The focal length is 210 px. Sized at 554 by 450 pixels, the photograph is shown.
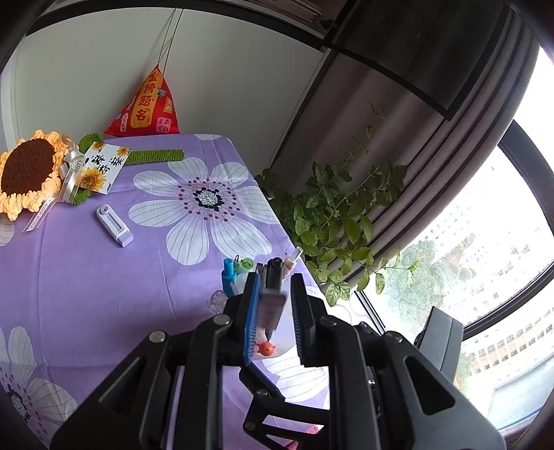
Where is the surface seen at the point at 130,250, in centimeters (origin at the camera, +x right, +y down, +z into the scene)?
(-18.9, 3.1, 22.4)

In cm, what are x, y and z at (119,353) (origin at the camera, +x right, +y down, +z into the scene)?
(-16.6, 13.3, 14.5)

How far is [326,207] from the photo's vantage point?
629mm

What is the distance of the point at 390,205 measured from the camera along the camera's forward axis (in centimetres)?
62.6

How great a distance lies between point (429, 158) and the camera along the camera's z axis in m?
0.487

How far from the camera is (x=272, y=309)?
120 mm

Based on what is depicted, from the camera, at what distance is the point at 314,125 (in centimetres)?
79.6

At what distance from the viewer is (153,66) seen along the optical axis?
0.372 m

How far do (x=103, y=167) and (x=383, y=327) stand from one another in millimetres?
1380

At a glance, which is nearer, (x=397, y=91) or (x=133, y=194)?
(x=133, y=194)

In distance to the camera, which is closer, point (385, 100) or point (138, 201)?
point (138, 201)

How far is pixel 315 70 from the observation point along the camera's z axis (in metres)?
0.629

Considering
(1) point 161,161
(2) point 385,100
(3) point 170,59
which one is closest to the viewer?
(1) point 161,161

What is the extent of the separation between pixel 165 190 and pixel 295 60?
619 mm

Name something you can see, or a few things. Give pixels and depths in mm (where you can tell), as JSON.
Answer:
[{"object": "crocheted sunflower", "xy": [28, 173]}, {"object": "red pouch", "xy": [145, 107], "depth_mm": 366}, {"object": "eraser", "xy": [272, 305], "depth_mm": 118}, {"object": "white correction tape", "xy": [114, 225], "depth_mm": 219}, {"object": "leafy plant", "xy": [332, 208], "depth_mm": 565}]

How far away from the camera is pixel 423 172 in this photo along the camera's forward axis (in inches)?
20.00

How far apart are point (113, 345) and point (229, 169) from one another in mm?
355

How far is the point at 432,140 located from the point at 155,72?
770mm
